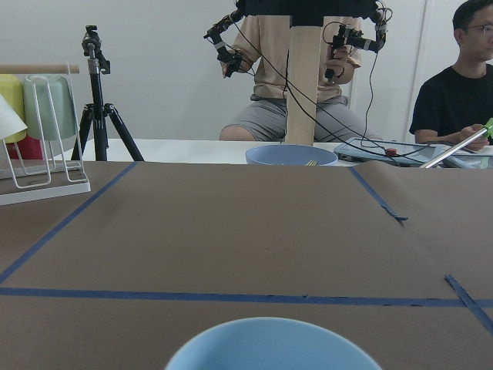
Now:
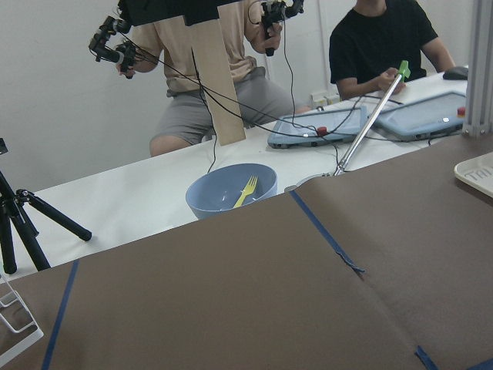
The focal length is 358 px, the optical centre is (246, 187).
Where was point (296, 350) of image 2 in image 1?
[320, 250]
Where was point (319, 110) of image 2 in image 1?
[392, 141]
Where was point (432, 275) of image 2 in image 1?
[480, 239]
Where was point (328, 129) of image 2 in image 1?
[398, 152]
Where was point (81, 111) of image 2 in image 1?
[169, 100]
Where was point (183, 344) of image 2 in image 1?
[212, 223]
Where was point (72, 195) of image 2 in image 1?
[141, 145]
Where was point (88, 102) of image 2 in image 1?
[177, 95]
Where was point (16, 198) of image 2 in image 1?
[103, 107]
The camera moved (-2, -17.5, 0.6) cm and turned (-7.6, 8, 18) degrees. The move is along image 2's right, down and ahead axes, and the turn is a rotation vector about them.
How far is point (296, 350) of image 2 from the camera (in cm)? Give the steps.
Match in image 1: (320, 250)
Lens distortion: small
Corrected for the turn = (320, 250) rotated by (7.6, -8, -18) degrees = (277, 184)
Parallax in y = 184 − 350 = -166 px
Pixels from centre = 184 − 187 = -3 px
Depth = (focal length × move down − pixels from centre × move ahead) ÷ parallax = (358 × (-17.5) − (-3) × 0.6) ÷ (-166) = (-6265 − (-1.8)) ÷ (-166) = -6263.2 ÷ (-166) = 37.7 cm
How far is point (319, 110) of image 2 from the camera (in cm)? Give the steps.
Match in image 1: (392, 141)
Lens distortion: small
Corrected for the turn = (392, 141) rotated by (7.6, -8, -18) degrees = (313, 60)
Parallax in y = 60 − 110 = -50 px
Pixels from centre = 60 − 187 = -127 px
Depth = (focal length × move down − pixels from centre × move ahead) ÷ parallax = (358 × (-17.5) − (-127) × 0.6) ÷ (-50) = (-6265 − (-76.2)) ÷ (-50) = -6188.8 ÷ (-50) = 123.8 cm
